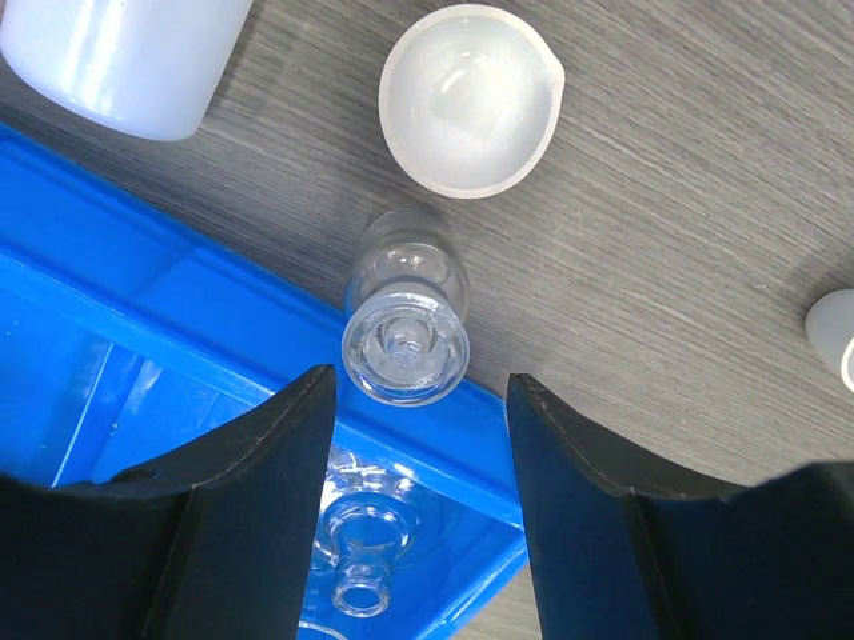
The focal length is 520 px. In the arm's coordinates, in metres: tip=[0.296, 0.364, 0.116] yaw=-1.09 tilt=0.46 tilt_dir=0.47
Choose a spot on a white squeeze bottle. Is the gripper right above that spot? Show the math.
White squeeze bottle: pixel (135, 66)
Spot straight below the gripper: (419, 365)
Gap right in the image ~ -0.087 m
Gap up in the image ~ 0.082 m
Image right, in the arm's axes = (cos(yaw), sin(yaw)) = (cos(-1.09), sin(-1.09)) = (0.462, -0.887)
Image up, in the arm's axes = (-sin(yaw), cos(yaw)) = (0.887, 0.462)
Move = gap right * image right + gap up * image up = -0.087 * (0.462, -0.887) + 0.082 * (0.887, 0.462) = (0.033, 0.115) m
Target = tip + move = (0.296, 0.364) + (0.033, 0.115) = (0.329, 0.479) m
Length of the move = sqrt(0.033**2 + 0.115**2) = 0.120 m
Lined up (within 0.02 m)? 0.120 >= 0.02, so no
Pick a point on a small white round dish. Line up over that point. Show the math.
Small white round dish: pixel (473, 79)
Spot straight below the gripper: (419, 365)
Gap right in the image ~ 0.018 m
Gap up in the image ~ 0.081 m
Image right, in the arm's axes = (cos(yaw), sin(yaw)) = (cos(-1.09), sin(-1.09)) = (0.462, -0.887)
Image up, in the arm's axes = (-sin(yaw), cos(yaw)) = (0.887, 0.462)
Move = gap right * image right + gap up * image up = 0.018 * (0.462, -0.887) + 0.081 * (0.887, 0.462) = (0.080, 0.021) m
Target = tip + move = (0.296, 0.364) + (0.080, 0.021) = (0.376, 0.385) m
Length of the move = sqrt(0.080**2 + 0.021**2) = 0.083 m
Lined up before moving (within 0.02 m)? 0.083 >= 0.02, so no
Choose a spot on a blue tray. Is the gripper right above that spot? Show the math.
Blue tray: pixel (143, 334)
Spot straight below the gripper: (419, 365)
Gap right in the image ~ -0.082 m
Gap up in the image ~ 0.010 m
Image right, in the arm's axes = (cos(yaw), sin(yaw)) = (cos(-1.09), sin(-1.09)) = (0.462, -0.887)
Image up, in the arm's axes = (-sin(yaw), cos(yaw)) = (0.887, 0.462)
Move = gap right * image right + gap up * image up = -0.082 * (0.462, -0.887) + 0.010 * (0.887, 0.462) = (-0.029, 0.077) m
Target = tip + move = (0.296, 0.364) + (-0.029, 0.077) = (0.267, 0.441) m
Length of the move = sqrt((-0.029)**2 + 0.077**2) = 0.082 m
Lined up (within 0.02 m)? 0.082 >= 0.02, so no
